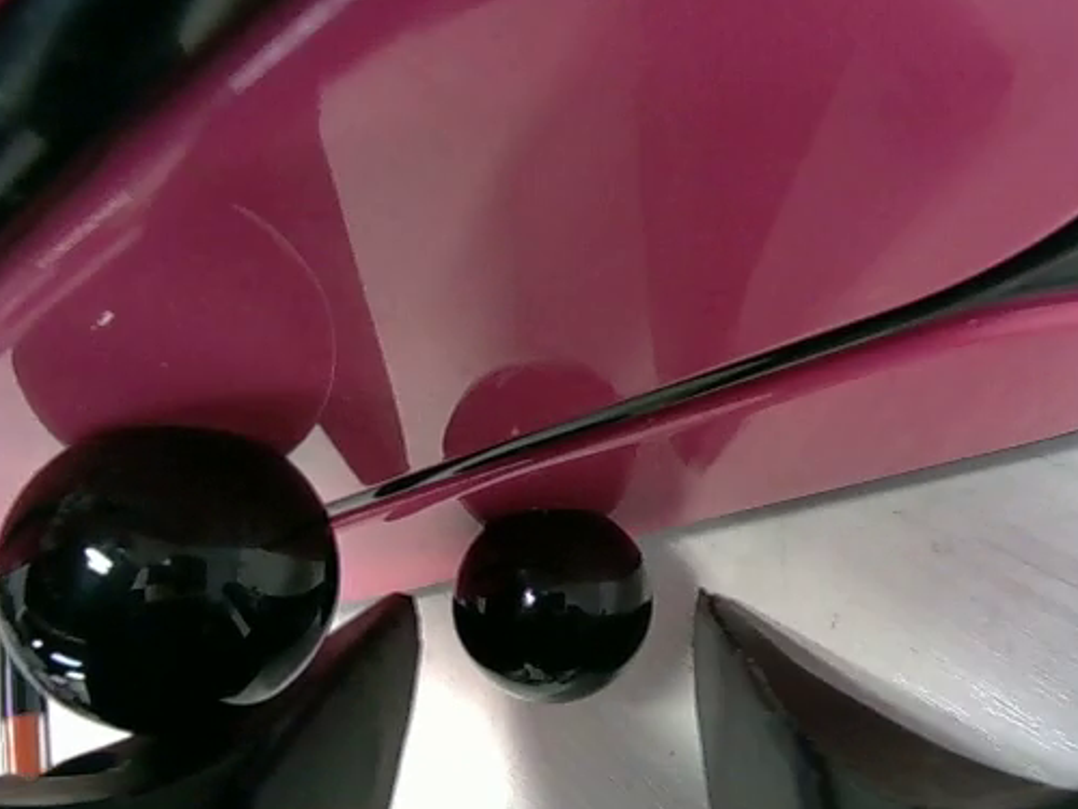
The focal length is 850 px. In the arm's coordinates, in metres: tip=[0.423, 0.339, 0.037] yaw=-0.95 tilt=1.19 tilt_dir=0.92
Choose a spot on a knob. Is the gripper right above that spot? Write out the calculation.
Knob: at (550, 607)
Where the gripper would land: (610, 623)
Gap right in the picture ≈ 0.022 m (as if seen from straight overhead; perspective puts the point's pixel left of the landing spot)
Gap up in the picture ≈ -0.002 m
Picture right, in the arm's axes = (cos(yaw), sin(yaw)) = (cos(-0.95), sin(-0.95)) = (0.582, -0.813)
Picture up, in the arm's axes = (-sin(yaw), cos(yaw)) = (0.813, 0.582)
Move = gap right × picture right + gap up × picture up = 0.022 × (0.582, -0.813) + (-0.002) × (0.813, 0.582) = (0.011, -0.019) m
Goal = tip + move = (0.423, 0.339) + (0.011, -0.019) = (0.434, 0.320) m
Length of the move = √(0.011² + (-0.019)²) = 0.022 m
Lined up (within 0.02 m)? 0.022 ≥ 0.02, so no
